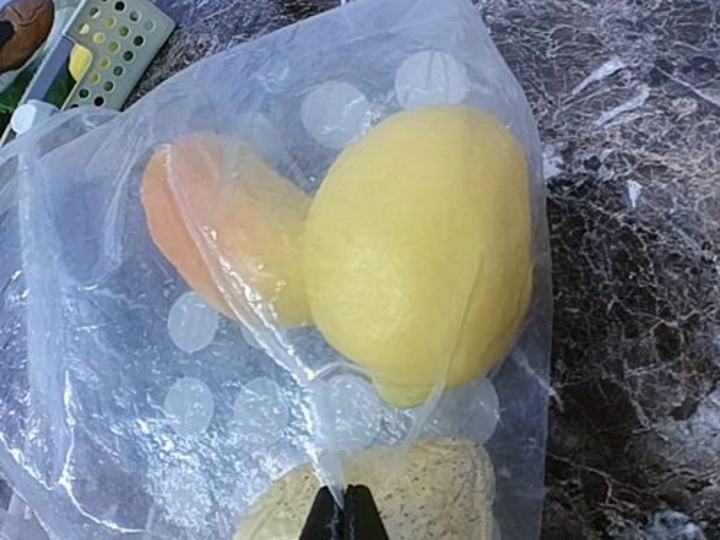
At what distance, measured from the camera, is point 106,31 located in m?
0.315

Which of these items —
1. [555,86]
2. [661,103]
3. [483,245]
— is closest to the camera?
[483,245]

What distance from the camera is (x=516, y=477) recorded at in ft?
0.450

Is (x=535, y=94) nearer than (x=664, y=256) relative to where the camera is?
No

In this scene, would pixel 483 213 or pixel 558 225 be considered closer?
pixel 483 213

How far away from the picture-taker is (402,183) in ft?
0.411

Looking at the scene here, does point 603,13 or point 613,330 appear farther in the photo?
point 603,13

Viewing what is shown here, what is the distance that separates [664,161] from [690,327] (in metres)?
0.053

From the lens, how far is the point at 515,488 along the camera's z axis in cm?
13.6

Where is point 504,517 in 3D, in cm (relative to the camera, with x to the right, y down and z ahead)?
(4.5, 7.6, 13.6)

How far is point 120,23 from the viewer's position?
12.61 inches

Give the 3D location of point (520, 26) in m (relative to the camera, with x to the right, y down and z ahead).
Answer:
(0.066, -0.098, 0.178)

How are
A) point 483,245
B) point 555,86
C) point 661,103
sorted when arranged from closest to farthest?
1. point 483,245
2. point 661,103
3. point 555,86

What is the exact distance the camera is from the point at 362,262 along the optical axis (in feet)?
0.412

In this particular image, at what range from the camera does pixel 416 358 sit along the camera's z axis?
121 mm

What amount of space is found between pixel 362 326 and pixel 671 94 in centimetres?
12.8

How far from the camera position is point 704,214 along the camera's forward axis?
125 mm

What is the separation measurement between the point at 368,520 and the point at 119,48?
384 mm

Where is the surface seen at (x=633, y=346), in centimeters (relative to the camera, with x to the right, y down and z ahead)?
(8.0, 2.3, 12.9)

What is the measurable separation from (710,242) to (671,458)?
6.3 centimetres

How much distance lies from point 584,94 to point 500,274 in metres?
0.087

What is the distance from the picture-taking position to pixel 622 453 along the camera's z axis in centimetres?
12.3

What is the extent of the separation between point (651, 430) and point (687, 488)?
2.1cm
